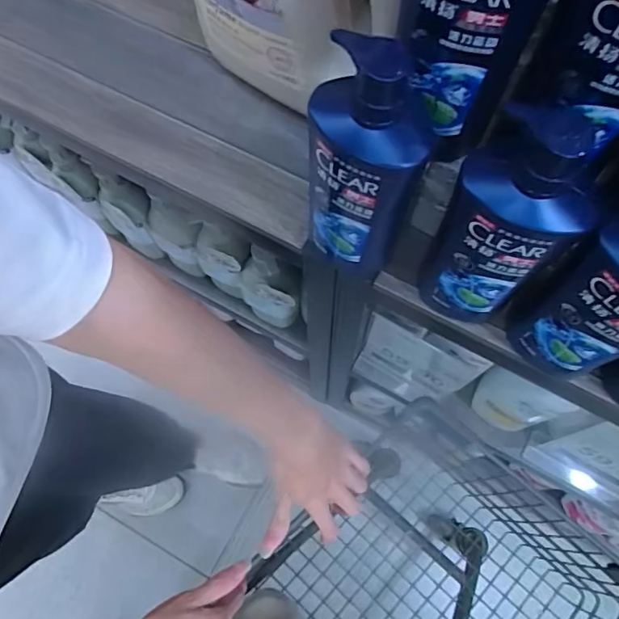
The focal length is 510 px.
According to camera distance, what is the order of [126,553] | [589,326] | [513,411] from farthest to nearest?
[126,553]
[513,411]
[589,326]

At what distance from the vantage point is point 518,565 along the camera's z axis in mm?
736

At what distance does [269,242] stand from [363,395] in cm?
53.0

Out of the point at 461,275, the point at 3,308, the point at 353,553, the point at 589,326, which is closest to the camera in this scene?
the point at 3,308

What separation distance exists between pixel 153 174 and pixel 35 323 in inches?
13.09

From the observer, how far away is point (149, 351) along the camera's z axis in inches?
11.46

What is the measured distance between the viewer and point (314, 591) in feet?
2.492

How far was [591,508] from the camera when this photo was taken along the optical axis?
78.2 cm

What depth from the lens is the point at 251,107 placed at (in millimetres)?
558

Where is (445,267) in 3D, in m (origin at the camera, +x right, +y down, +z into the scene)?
(0.109, -0.033, 0.411)

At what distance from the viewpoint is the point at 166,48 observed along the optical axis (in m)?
0.597

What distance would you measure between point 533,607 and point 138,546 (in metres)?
0.818

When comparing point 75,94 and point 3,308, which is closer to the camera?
point 3,308

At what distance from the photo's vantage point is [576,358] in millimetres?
404

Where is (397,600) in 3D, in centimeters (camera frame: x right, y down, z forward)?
(13.0, 42.7, 75.0)

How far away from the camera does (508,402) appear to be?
26.89 inches

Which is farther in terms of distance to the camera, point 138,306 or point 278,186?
point 278,186

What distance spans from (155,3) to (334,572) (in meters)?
0.807

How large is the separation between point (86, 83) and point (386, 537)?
0.729m

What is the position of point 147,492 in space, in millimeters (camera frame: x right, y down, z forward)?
(-362, 409, 1143)

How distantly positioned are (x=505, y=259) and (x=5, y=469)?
0.465 meters

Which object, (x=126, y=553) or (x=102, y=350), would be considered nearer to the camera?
(x=102, y=350)

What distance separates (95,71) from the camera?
0.581 meters
